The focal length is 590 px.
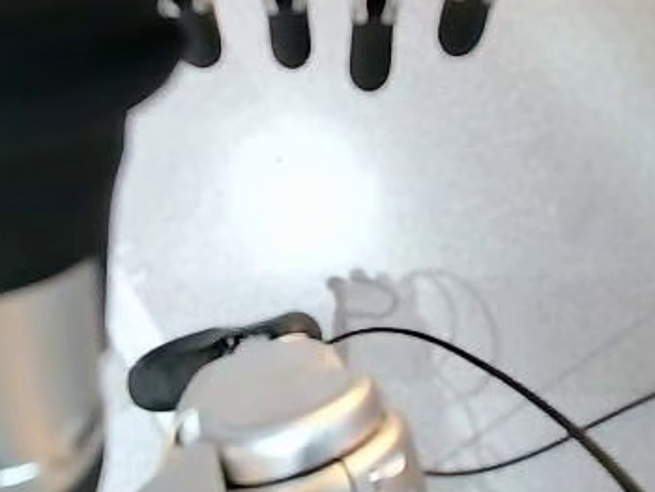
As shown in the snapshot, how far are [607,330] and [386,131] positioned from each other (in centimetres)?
29.7

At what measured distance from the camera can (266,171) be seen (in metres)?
0.628

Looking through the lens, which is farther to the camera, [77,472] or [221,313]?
[221,313]

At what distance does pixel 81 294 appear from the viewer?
7.8 cm

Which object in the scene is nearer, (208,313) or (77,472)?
(77,472)

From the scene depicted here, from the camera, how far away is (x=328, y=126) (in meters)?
0.634

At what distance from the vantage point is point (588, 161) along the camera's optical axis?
24.74 inches

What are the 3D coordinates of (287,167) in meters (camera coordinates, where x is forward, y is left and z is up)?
(0.629, 0.043, 0.085)

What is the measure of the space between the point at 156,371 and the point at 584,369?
41.8 cm

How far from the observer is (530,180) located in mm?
628

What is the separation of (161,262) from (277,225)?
0.128 meters

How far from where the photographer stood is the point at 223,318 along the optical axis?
1.993ft

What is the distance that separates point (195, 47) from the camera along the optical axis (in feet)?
0.509

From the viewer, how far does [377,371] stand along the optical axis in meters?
0.610

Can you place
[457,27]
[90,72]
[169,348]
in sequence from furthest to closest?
[169,348] → [457,27] → [90,72]

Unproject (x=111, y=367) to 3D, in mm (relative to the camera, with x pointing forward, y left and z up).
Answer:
(594, 218, -122)

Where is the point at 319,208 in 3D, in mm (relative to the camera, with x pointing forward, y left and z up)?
(624, 9, 40)

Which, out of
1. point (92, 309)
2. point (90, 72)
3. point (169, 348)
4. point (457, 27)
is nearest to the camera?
point (90, 72)

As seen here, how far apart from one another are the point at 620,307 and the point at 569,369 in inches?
3.16

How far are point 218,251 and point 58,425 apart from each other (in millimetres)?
535

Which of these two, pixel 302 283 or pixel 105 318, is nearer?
pixel 105 318

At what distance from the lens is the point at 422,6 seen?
0.645 m
